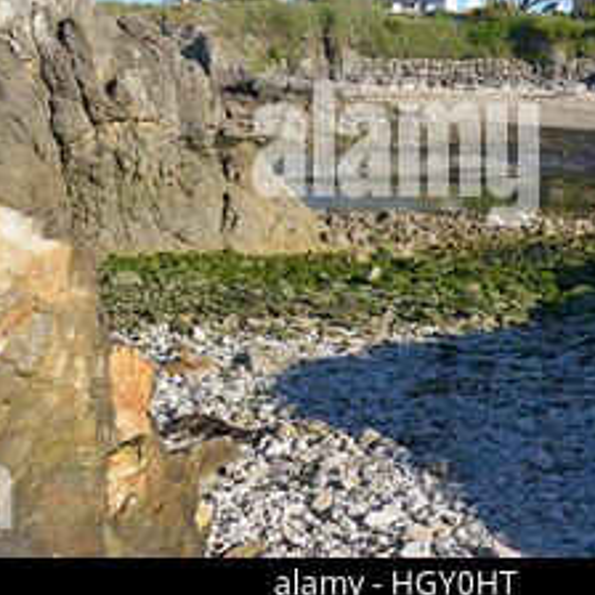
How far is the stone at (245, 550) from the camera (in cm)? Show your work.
Opposite edges: (222, 553), (266, 550)
Actual size ≈ 25.6 cm
Size in the image = √((266 − 222)² + (553 − 550)²) = 44 px
Focal length ≈ 1030 px
Distance = focal length × actual size / size in the image = 1030 × 25.6 / 44 = 599.3 cm
